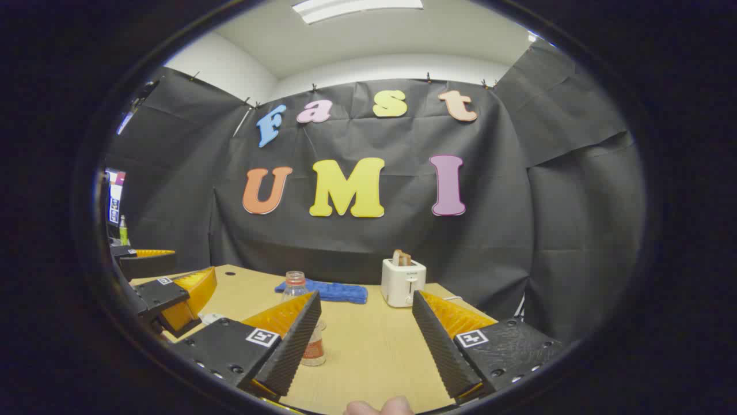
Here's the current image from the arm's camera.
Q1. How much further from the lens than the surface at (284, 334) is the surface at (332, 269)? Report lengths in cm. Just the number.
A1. 75.0

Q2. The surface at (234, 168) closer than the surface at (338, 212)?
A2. No

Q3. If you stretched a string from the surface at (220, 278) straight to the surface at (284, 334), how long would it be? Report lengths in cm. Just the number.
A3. 89.4

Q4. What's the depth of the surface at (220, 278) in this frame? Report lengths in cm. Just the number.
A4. 60.2

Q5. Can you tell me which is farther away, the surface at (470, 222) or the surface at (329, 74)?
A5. surface at (329, 74)

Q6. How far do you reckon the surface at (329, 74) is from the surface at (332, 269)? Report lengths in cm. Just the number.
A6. 229.0

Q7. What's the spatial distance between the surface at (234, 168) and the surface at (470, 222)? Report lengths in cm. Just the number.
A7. 150.9

